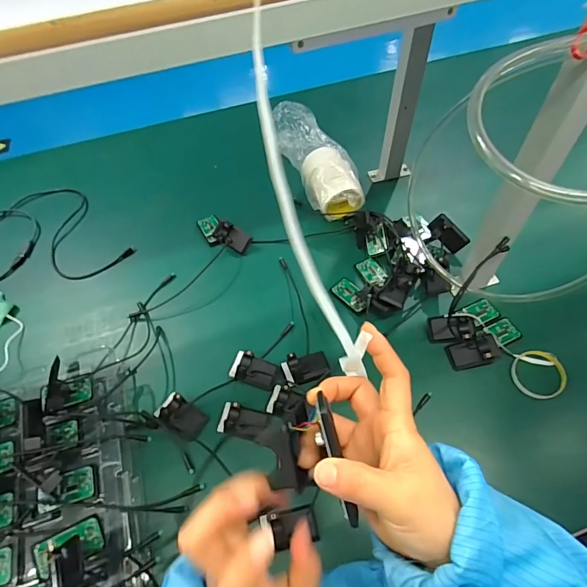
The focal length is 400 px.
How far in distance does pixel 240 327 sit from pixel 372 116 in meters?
0.704

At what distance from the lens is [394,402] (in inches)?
10.77

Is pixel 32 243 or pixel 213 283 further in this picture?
pixel 32 243

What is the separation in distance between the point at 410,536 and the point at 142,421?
1.782ft

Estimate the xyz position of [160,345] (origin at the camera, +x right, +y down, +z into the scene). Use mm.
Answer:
(-250, 97, 746)

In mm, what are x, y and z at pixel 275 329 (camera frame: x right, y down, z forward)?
(-33, 67, 754)

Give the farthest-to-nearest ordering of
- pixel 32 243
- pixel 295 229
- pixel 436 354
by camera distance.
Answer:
pixel 32 243 > pixel 436 354 > pixel 295 229

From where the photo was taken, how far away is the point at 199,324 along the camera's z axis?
0.770 meters

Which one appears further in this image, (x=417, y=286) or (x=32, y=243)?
(x=32, y=243)

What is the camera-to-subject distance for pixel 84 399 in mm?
622

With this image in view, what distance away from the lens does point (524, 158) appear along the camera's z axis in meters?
0.538

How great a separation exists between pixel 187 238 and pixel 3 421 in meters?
0.481

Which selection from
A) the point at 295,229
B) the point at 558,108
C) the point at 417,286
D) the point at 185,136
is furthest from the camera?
the point at 185,136

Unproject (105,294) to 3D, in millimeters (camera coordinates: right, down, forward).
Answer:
(-387, 3, 821)

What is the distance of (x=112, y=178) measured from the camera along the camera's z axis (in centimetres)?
100.6

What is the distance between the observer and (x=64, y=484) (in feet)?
1.833

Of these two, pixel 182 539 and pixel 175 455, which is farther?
pixel 175 455

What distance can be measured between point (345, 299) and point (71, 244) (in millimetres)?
635

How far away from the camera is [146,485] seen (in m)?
0.612

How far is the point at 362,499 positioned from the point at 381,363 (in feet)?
0.305

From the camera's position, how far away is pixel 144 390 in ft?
2.307

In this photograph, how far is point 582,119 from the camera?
471mm

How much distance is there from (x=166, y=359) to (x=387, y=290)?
1.401ft
